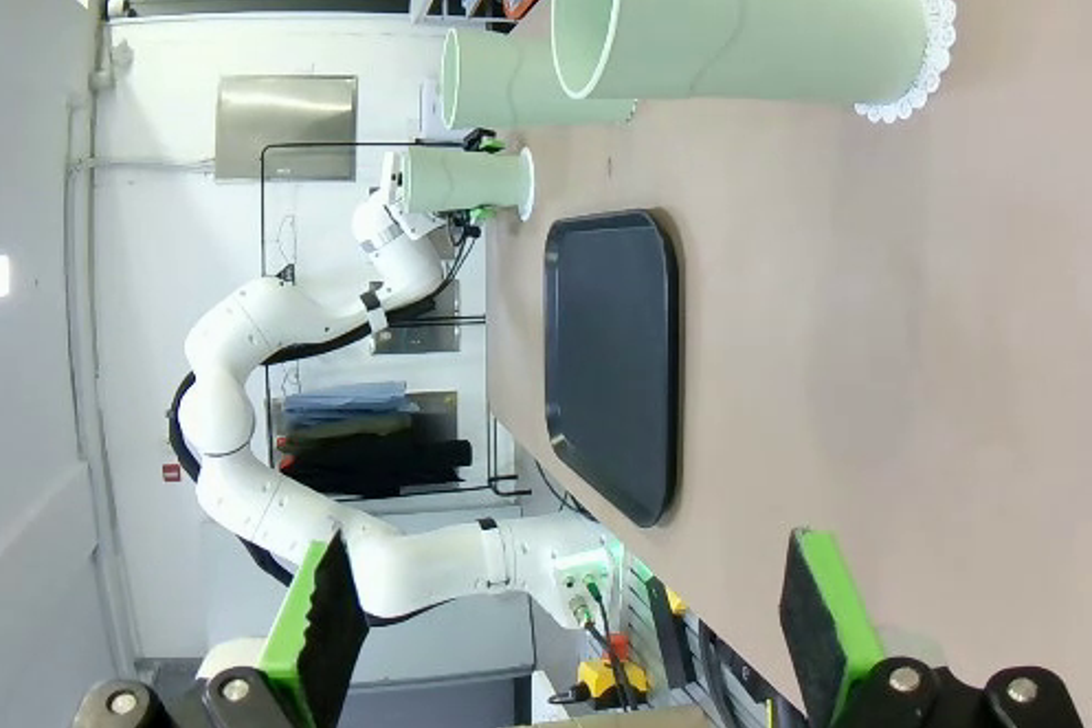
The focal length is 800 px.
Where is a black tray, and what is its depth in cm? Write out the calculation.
Position in the image: (609, 265)
Endpoints: (611, 214), (611, 502)
Size in pixels = 502 - 214 = 288 px
Physical size ≈ 26.2 cm
Depth = focal length × physical size / size in pixels = 800 × 26.2 / 288 = 72.8 cm
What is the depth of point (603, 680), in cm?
104.5
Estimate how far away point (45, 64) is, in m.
3.172
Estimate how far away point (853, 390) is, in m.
0.398
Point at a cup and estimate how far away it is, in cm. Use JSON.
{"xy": [673, 3], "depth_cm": 27.8}
